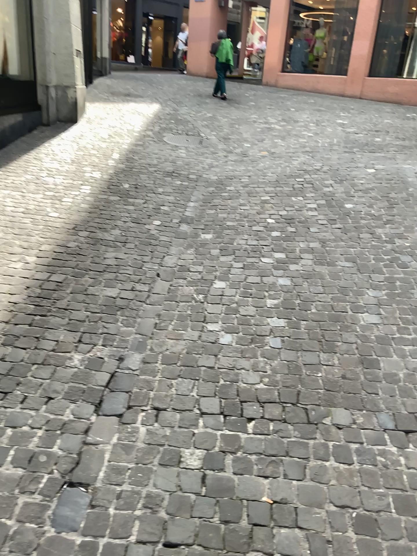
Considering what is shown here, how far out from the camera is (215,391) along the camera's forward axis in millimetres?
2217

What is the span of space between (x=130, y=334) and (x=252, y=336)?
688mm

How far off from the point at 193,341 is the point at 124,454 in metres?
0.83

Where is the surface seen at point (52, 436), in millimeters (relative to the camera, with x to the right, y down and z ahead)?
(-647, 685, 1920)

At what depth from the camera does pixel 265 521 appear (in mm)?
1609

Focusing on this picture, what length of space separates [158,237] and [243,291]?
3.60 ft

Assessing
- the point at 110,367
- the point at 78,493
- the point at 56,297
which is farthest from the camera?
the point at 56,297

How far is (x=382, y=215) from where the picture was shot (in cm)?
426

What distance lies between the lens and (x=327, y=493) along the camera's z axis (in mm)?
1715

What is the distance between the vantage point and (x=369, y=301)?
2.93 metres

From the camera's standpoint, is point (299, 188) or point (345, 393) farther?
point (299, 188)

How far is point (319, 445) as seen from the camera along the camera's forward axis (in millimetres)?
1921

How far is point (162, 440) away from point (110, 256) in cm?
184

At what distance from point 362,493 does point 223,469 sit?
1.72 ft

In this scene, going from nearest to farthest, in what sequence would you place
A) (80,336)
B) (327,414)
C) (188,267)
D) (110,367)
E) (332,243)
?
(327,414) < (110,367) < (80,336) < (188,267) < (332,243)

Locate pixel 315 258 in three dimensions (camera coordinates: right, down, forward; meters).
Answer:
(0.81, -0.10, 3.51)

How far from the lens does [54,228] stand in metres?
3.86

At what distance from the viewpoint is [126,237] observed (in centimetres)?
381

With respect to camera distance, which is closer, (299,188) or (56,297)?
(56,297)

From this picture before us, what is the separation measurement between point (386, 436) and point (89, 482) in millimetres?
1231

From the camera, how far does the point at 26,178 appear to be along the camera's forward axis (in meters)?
4.91

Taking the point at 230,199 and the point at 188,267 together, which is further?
the point at 230,199

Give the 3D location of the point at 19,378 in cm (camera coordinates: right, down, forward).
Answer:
(-90, 51, 221)
